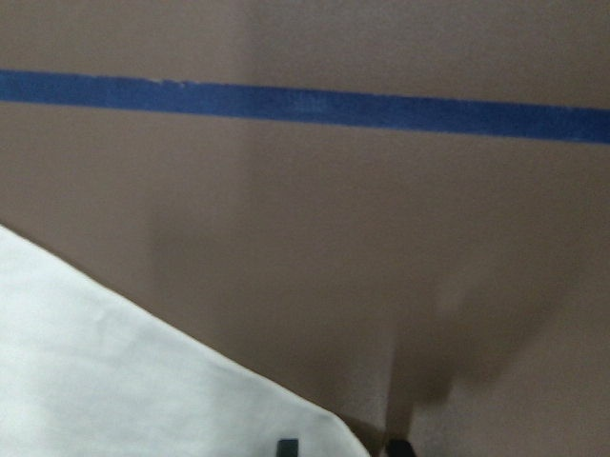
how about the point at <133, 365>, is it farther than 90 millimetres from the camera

yep

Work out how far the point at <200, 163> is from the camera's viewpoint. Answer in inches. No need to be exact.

6 inches

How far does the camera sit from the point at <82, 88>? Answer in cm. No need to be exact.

14 centimetres

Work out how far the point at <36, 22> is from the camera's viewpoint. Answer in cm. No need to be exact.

14 centimetres

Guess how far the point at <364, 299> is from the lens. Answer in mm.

151 millimetres

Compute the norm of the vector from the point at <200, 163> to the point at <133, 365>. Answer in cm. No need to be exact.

8 centimetres

